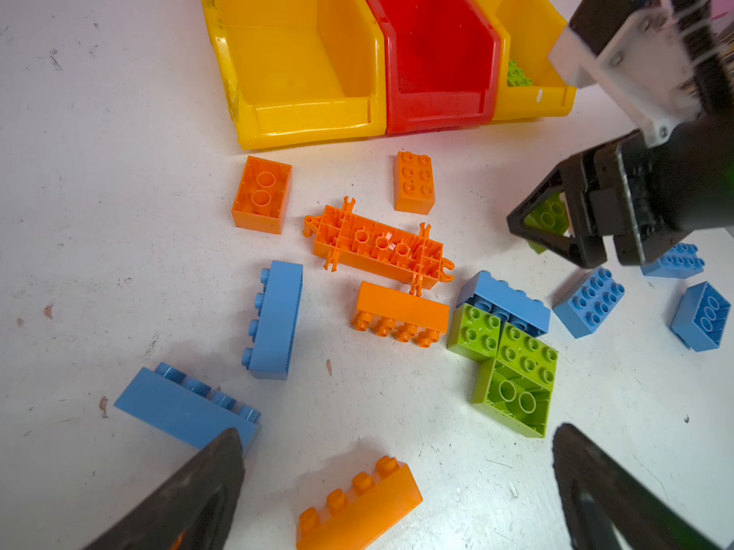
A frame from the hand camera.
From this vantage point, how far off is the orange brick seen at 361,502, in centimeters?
16.3 cm.
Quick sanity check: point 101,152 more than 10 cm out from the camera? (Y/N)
Y.
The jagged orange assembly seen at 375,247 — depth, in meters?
0.234 m.
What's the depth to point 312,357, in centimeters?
21.7 cm.
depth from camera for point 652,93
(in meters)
0.164 m.
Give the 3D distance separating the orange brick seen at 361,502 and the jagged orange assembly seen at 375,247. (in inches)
5.8 in.
